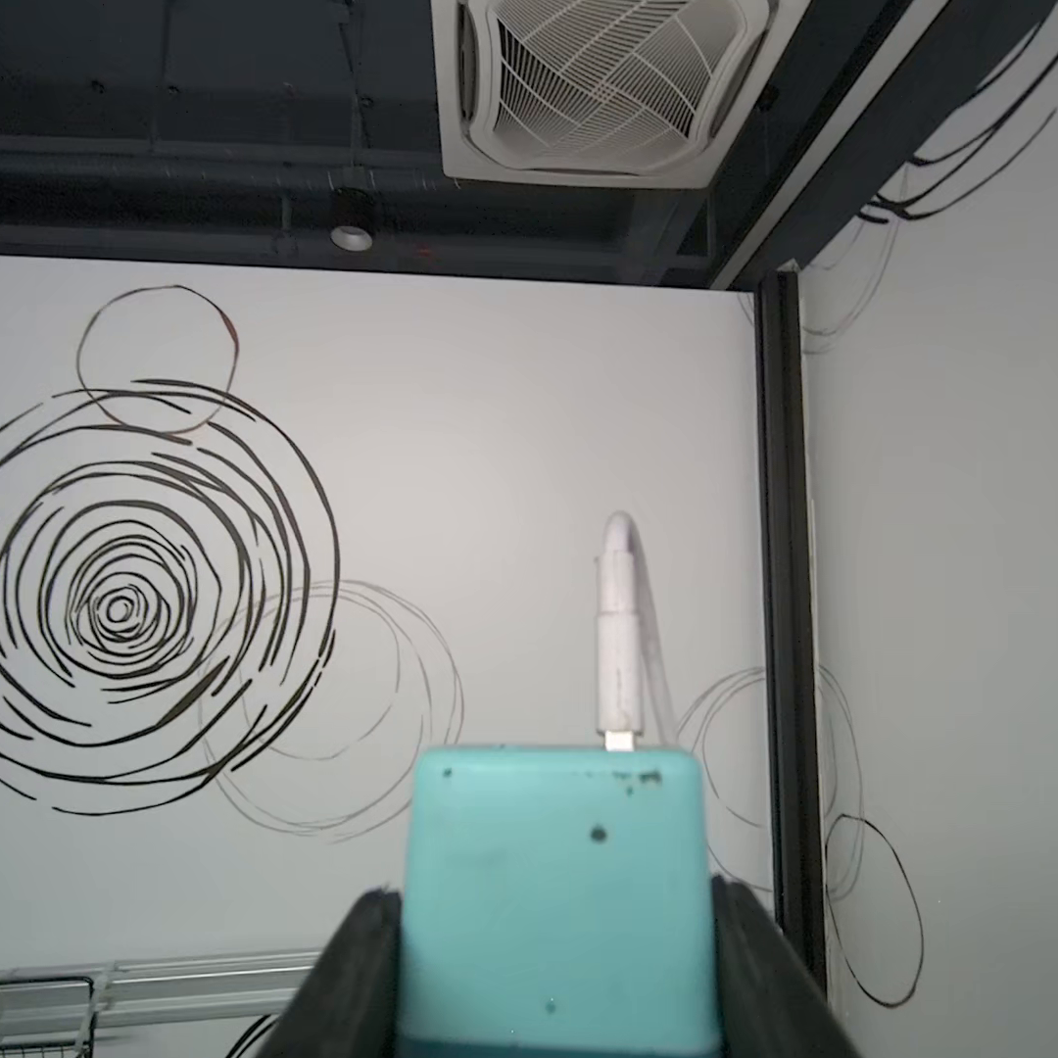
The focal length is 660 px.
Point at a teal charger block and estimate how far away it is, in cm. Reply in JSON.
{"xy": [559, 990], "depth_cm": 7.9}
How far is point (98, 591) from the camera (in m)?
0.518
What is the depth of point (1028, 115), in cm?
33.0
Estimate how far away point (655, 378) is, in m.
0.576
